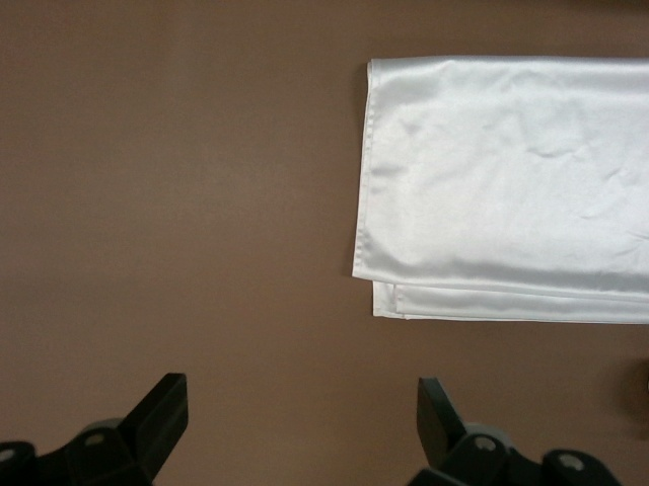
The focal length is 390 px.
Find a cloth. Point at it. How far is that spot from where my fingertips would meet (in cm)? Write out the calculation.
Where the fingertips would meet: at (302, 395), depth ~ 16.4 cm
Cloth: at (507, 183), depth ~ 54.2 cm
Ahead = object depth - fingertip depth = 54.2 - 16.4 = 37.8 cm
Right of the fingertips ~ 26.0 cm
Down from the fingertips ~ -15.0 cm
Total distance = sqrt(ahead**2 + right**2 + down**2) = sqrt(37.8**2 + 26.0**2 + (-15.0)**2) = 48.3 cm
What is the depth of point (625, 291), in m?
0.54
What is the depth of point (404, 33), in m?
0.54
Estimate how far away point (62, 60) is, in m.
0.57
